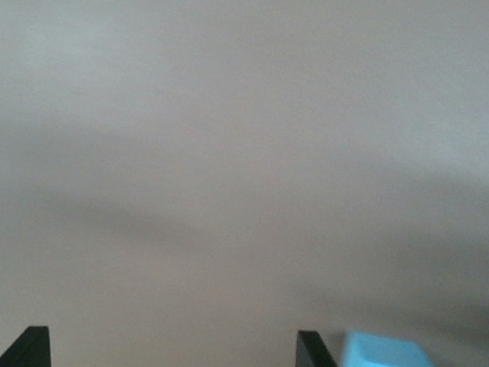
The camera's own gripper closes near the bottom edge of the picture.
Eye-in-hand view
From the tips of the fingers, how far forward along the approach axis is the light sky-blue matte foam cube at pixel <394, 364> (cm)? Number only.
17.0
Where is the light sky-blue matte foam cube at pixel <394, 364> vertically relative to where my hand is pointing, in the wrist camera image (cm)?
down by 9.1
